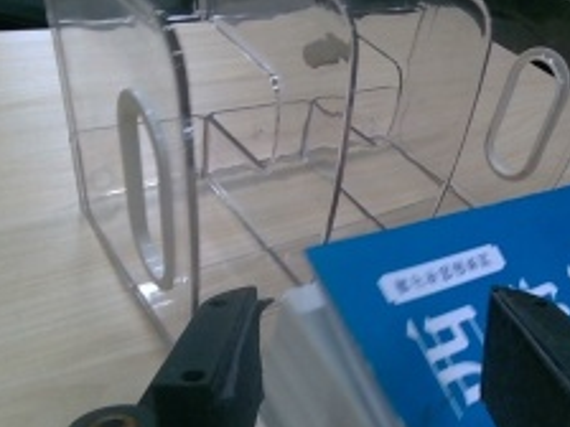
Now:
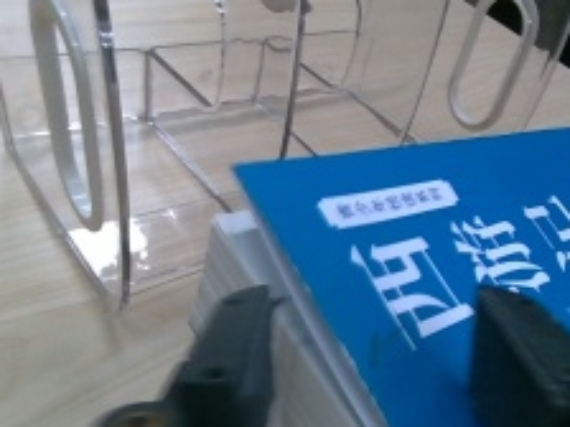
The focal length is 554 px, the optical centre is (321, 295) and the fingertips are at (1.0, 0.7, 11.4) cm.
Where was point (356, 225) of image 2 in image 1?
[412, 298]
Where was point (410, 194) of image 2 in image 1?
[461, 262]
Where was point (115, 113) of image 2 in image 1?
[192, 192]
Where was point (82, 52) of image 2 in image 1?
[165, 143]
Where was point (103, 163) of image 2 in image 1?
[177, 234]
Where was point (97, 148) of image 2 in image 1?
[174, 221]
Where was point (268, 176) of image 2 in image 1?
[336, 257]
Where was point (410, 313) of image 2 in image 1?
[458, 382]
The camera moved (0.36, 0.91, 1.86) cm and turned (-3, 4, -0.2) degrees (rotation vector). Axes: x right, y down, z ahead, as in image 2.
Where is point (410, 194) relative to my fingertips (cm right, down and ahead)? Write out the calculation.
Same point in image 1: (461, 262)
Lens distortion: small
Without the rotation = (461, 262) rotated by (3, -4, 0.2) degrees = (421, 234)
Shift in y = 234 − 194 = 40 px
Pixels from centre = 234 − 295 = -61 px
Depth = (focal length × move down − pixels from centre × move ahead) / shift = (554 × 0.91 − (-61) × 1.86) / 40 = (504.14 − (-113.46)) / 40 = 617.6 / 40 = 15.4 cm
Right of the camera = (x − centre x) × depth / focal length = (410 − 321) × 15.4 / 554 = 2.5 cm
Down from the camera = (y − centre y) × depth / focal length = (194 − 295) × 15.4 / 554 = -2.8 cm
From the fingertips = (right, down, depth) − fingertips = (2.5, -2.8, 15.4) − (1.0, 0.7, 11.4) = (1.5, -3.5, 4.0) cm
Would the fingertips close on that exact spot? no
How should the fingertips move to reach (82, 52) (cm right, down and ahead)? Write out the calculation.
Same point in image 1: (165, 143)
Lens distortion: small
Without the rotation = (165, 143) rotated by (3, -4, 0.2) degrees = (120, 107)
Shift in y = 107 − 52 = 55 px
Pixels from centre = 107 − 295 = -188 px
Depth = (focal length × move down − pixels from centre × move ahead) / shift = (554 × 0.91 − (-188) × 1.86) / 55 = (504.14 − (-349.68)) / 55 = 853.82 / 55 = 15.5 cm
Right of the camera = (x − centre x) × depth / focal length = (82 − 321) × 15.5 / 554 = -6.7 cm
Down from the camera = (y − centre y) × depth / focal length = (52 − 295) × 15.5 / 554 = -6.8 cm
From the fingertips = (right, down, depth) − fingertips = (-6.7, -6.8, 15.5) − (1.0, 0.7, 11.4) = (-7.7, -7.5, 4.1) cm
Would the fingertips close on that exact spot? no
